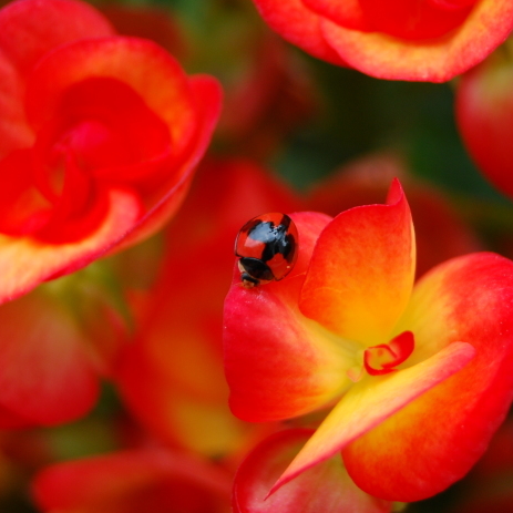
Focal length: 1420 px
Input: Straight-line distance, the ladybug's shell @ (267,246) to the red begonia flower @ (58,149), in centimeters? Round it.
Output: 3 centimeters
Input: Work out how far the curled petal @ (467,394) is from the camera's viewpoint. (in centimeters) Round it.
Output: 11 centimeters
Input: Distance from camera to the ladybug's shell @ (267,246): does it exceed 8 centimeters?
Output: Yes
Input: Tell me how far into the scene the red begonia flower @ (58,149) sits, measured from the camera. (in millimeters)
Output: 129 millimeters
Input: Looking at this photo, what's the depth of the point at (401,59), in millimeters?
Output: 121 millimeters
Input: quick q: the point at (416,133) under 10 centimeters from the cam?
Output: No
